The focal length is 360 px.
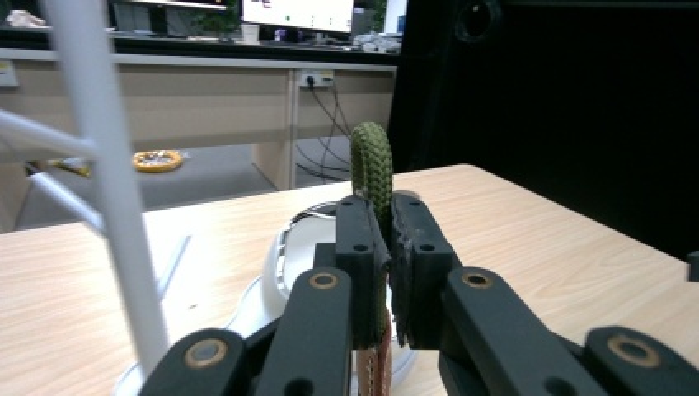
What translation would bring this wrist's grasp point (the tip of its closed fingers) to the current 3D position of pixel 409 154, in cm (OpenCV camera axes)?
(25.5, -20.0, 145.7)

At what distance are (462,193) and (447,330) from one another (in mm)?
591

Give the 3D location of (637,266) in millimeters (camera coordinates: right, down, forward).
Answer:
(391, 93, 482)

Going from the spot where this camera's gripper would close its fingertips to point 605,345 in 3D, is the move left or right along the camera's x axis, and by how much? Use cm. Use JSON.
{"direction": "right", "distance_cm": 3.1}

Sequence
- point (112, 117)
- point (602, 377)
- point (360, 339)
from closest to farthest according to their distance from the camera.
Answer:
1. point (602, 377)
2. point (360, 339)
3. point (112, 117)

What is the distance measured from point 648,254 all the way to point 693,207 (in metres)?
0.578

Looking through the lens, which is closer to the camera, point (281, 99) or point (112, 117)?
point (112, 117)

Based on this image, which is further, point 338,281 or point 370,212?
point 370,212

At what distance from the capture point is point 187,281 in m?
0.365

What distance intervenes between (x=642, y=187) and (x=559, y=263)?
739 mm

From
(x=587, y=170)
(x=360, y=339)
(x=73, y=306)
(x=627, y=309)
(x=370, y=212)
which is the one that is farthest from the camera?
(x=587, y=170)

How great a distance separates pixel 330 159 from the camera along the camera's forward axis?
83.04 inches

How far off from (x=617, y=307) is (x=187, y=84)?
150.5cm

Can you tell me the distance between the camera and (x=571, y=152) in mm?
1106

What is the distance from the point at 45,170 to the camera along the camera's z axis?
1923mm

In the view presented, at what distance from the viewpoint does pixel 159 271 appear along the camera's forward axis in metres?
0.374

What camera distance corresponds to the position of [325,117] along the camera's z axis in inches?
70.77

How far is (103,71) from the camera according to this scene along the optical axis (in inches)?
5.95

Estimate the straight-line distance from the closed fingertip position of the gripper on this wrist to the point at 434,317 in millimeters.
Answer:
38

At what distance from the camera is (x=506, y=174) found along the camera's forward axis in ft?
4.295

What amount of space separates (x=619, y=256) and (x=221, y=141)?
1497 mm

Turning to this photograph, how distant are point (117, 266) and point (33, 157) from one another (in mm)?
1502

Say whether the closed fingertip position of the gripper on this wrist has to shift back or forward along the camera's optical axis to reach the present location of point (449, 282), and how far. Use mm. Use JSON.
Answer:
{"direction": "back", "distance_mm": 41}

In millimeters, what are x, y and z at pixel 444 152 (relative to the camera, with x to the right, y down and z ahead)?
(408, -196, 1537)

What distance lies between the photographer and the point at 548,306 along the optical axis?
388 mm

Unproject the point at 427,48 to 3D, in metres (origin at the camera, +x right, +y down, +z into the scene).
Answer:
(0.305, -0.581, 1.386)

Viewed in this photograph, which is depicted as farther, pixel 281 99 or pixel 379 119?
pixel 379 119
